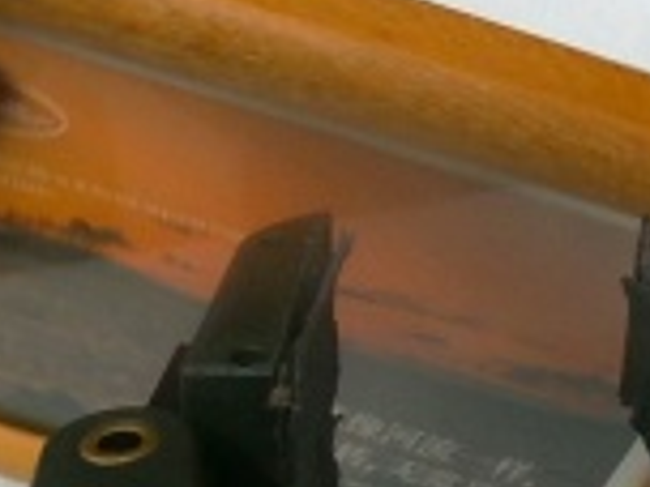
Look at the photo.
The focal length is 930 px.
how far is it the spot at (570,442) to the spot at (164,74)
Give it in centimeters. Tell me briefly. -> Straight line: 9.3 centimeters.
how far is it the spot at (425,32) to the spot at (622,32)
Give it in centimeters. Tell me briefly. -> Straight line: 23.0 centimeters.
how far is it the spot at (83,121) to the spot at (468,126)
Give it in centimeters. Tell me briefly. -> Straight line: 6.3 centimeters.
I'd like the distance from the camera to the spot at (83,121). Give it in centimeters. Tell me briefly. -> Somewhere near 13.9 centimeters.
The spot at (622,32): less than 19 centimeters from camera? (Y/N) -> N
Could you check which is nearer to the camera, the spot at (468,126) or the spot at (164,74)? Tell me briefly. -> The spot at (468,126).
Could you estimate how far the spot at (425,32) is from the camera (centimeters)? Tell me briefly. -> Somewhere near 10.6 centimeters.
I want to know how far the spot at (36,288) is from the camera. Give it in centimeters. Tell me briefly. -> 16.5 centimeters.
